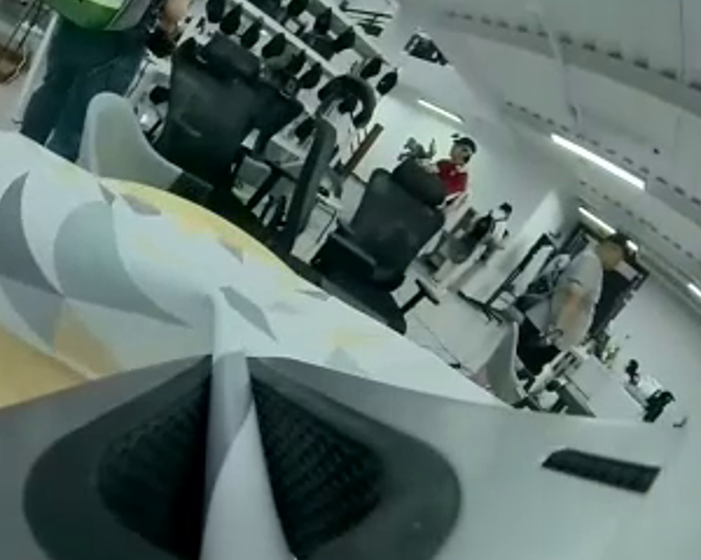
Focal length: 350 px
1. Tell me which of the point at (185, 66) and the backpack at (108, 8) is more distant from the lens.
the point at (185, 66)
2. Next, the distance between the backpack at (108, 8) and the point at (561, 94). (in meters)
4.56m
3. Depth-wise, which is further back, the point at (552, 40) or the point at (218, 138)?
the point at (552, 40)
4. Is the point at (398, 43) further back in the scene than the point at (370, 64)?
yes
5. Taking the point at (281, 89) as the closer one, how much farther is the point at (561, 94), in meters?
1.37m
6. I want to know how far the point at (370, 64) is from the point at (281, 89). (in meters)
1.17m
7. What's the straight distance from the point at (398, 43) over to the point at (185, 66), in meters?
3.13m
